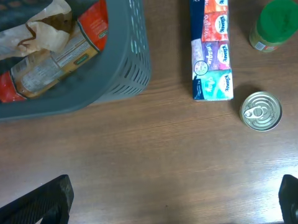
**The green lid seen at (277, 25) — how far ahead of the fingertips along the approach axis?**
29.2 centimetres.

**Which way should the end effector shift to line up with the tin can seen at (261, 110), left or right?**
Right.

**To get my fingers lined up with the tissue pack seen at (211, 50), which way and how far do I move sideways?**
Right by 6.1 centimetres.

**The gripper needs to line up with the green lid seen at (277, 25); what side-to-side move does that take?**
Right by 16.6 centimetres.

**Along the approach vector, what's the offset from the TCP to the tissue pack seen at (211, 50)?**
31.2 centimetres.

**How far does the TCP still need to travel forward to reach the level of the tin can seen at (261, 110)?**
28.0 centimetres.

